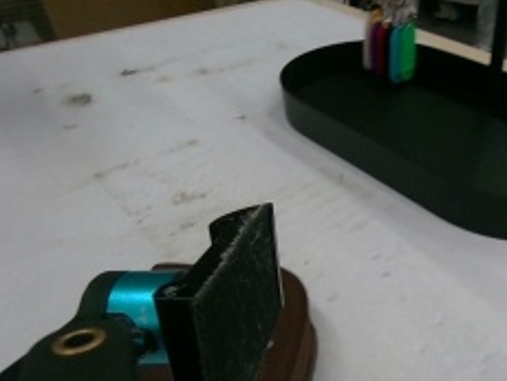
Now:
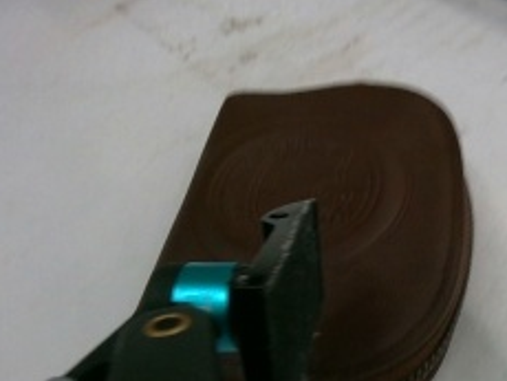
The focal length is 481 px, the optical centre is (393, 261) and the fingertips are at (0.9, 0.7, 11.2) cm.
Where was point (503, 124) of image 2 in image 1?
[364, 293]
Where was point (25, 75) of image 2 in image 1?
[7, 227]
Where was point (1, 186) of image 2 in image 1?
out of view
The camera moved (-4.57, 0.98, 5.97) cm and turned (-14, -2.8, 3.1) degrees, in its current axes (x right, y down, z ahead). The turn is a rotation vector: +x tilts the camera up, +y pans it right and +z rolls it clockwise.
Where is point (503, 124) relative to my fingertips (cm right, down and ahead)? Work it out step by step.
Match in image 1: (364, 293)
Lens distortion: small
With the camera's turn undone = (364, 293) rotated by (14, 2.8, -3.1) degrees = (386, 176)
Shift in x = 386 - 503 = -117 px
Pixels from centre = 386 - 393 = -7 px
Depth = (focal length × move right - pixels from centre × move ahead) / shift = (481 × (-4.57) - (-7) × 5.97) / (-117) = (-2198.17 - (-41.79)) / (-117) = -2156.38 / (-117) = 18.4 cm
Right of the camera = (x - centre x) × depth / focal length = (503 - 393) × 18.4 / 481 = 4.2 cm
Down from the camera = (y - centre y) × depth / focal length = (124 - 261) × 18.4 / 481 = -5.2 cm
From the fingertips = (right, down, depth) - fingertips = (4.2, -5.2, 18.4) - (0.9, 0.7, 11.2) = (3.3, -5.9, 7.2) cm
If I closed now, would that point be between the fingertips? no
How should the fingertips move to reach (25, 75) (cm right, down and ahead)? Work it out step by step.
Match in image 1: (7, 227)
Lens distortion: small
With the camera's turn undone = (7, 227) rotated by (14, 2.8, -3.1) degrees = (25, 129)
Shift in y = 129 - 75 = 54 px
Pixels from centre = 129 - 261 = -132 px
Depth = (focal length × move down - pixels from centre × move ahead) / shift = (481 × 0.98 - (-132) × 5.97) / 54 = (471.38 - (-788.04)) / 54 = 1259.42 / 54 = 23.3 cm
Right of the camera ≈ -18.1 cm
Down from the camera ≈ -9.1 cm
From the fingertips = (right, down, depth) - fingertips = (-18.1, -9.1, 23.3) - (0.9, 0.7, 11.2) = (-19.0, -9.8, 12.1) cm
If I closed now, would that point be between the fingertips? no
